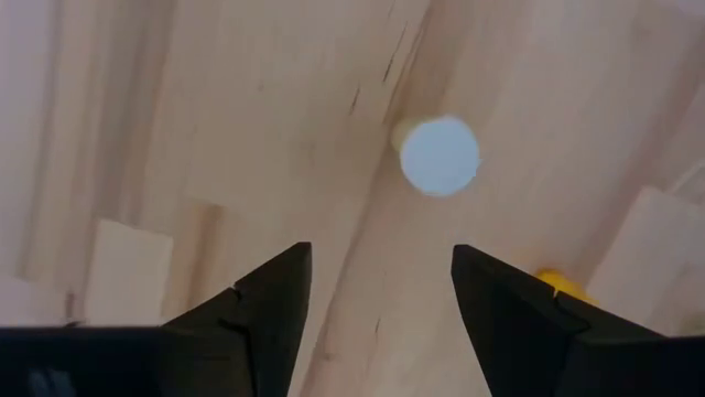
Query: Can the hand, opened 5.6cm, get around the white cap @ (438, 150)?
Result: Yes
